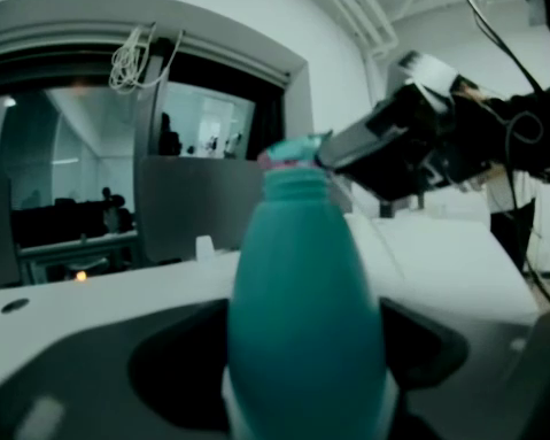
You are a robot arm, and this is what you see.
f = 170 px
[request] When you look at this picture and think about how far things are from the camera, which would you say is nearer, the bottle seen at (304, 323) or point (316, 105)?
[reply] the bottle seen at (304, 323)
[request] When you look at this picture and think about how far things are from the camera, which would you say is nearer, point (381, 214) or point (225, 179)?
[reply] point (225, 179)
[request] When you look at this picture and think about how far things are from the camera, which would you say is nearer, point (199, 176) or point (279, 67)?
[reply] point (199, 176)
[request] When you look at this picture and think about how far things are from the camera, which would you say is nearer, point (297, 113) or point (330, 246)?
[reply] point (330, 246)
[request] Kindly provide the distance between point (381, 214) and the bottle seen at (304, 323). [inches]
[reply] approx. 40.6 inches
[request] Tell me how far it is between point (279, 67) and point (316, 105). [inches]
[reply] approx. 14.3 inches
